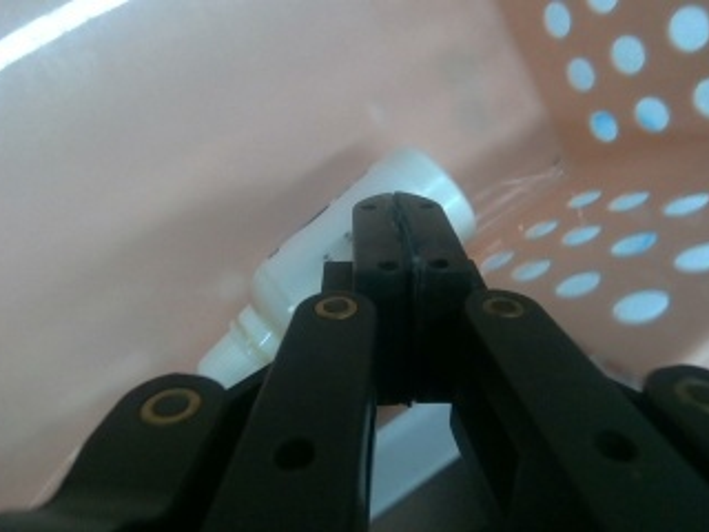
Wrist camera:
Operator: Give me the depth of pixel <3, 309>.
(A) 12.1 cm (B) 20.7 cm
Robot: A
Operator: 6 cm: is the white bottle @ <280, 271> farther than that from the camera?
(A) Yes (B) No
Robot: A
Operator: the depth at pixel <271, 107>?
(A) 12.8 cm (B) 6.2 cm (C) 1.4 cm (D) 3.0 cm
Robot: A
Operator: Estimate the camera's range to pixel <446, 169>.
(A) 30.5 cm (B) 14.1 cm
Robot: B
Operator: Say how far pixel <488, 47> is from the white bottle @ <280, 271>.
(A) 15.1 cm (B) 9.0 cm (C) 25.2 cm (D) 42.3 cm
Robot: B
Operator: How far is pixel <453, 140> to pixel <446, 169>?
Robot: 0.9 cm
Operator: What is the distance between the camera and pixel <160, 198>?
(A) 12.6 cm (B) 8.3 cm
Robot: A
